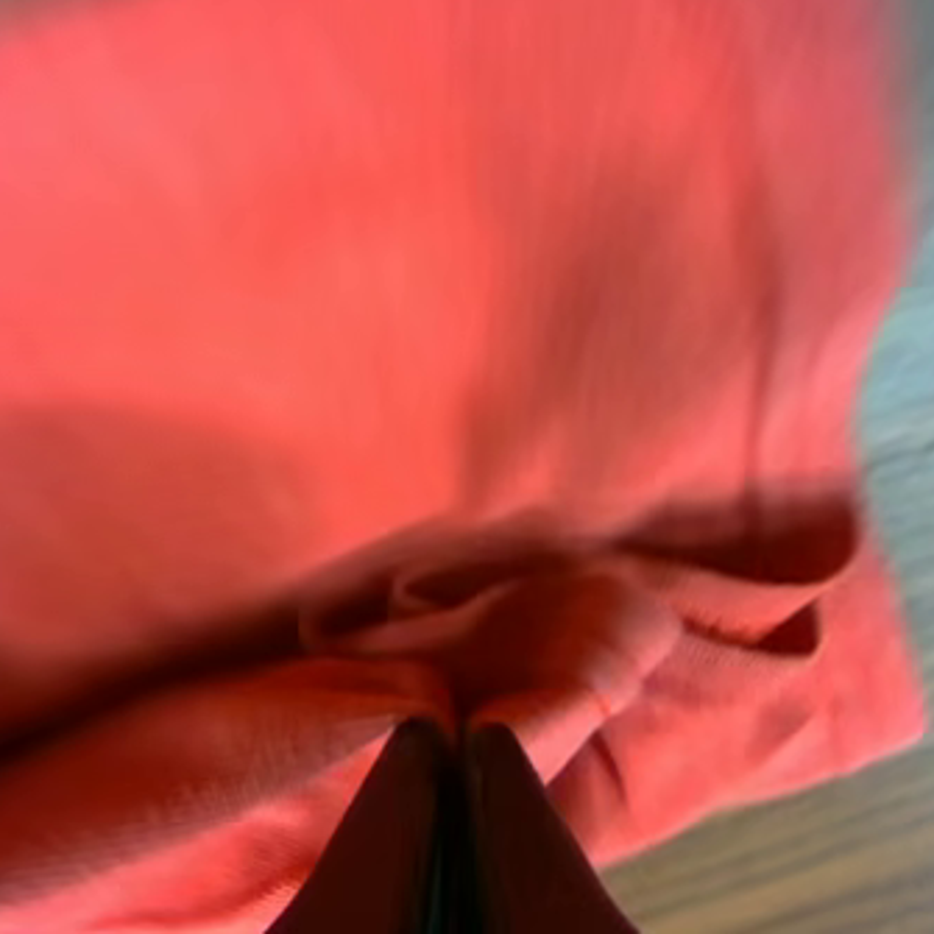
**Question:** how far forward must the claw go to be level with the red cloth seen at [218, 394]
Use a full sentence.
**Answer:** Along the tool axis, the red cloth seen at [218, 394] sits beyond the tool tip by 3 cm.

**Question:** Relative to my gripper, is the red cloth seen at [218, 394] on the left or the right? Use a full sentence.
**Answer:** Measured against the claw, the red cloth seen at [218, 394] lies left.

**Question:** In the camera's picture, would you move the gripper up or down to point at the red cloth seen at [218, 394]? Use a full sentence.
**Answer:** For the fingers to point right at the red cloth seen at [218, 394], the wrist-cam view says move up.

